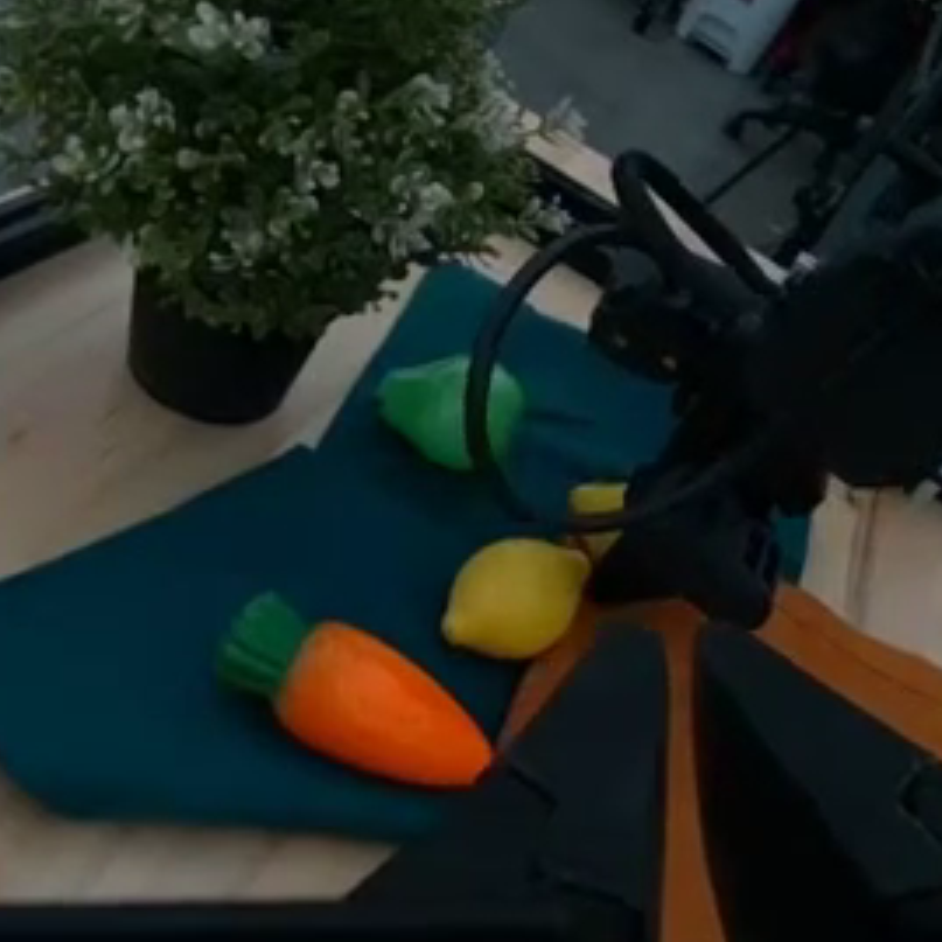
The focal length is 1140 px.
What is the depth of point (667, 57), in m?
4.157
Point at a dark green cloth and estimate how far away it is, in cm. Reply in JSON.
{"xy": [50, 663], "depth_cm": 33.2}
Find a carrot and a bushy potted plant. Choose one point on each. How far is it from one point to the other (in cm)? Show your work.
Carrot: pixel (362, 702), depth ≈ 34.4 cm
Bushy potted plant: pixel (267, 124), depth ≈ 33.4 cm
Difference in the image plane ≈ 17.4 cm
Depth difference = 34.4 − 33.4 = 1.0 cm
Straight-line distance = √(difference in the image plane² + depth difference²) = √(17.4² + 1.0²) = 17.4 cm
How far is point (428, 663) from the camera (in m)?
0.401
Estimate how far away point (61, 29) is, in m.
0.339
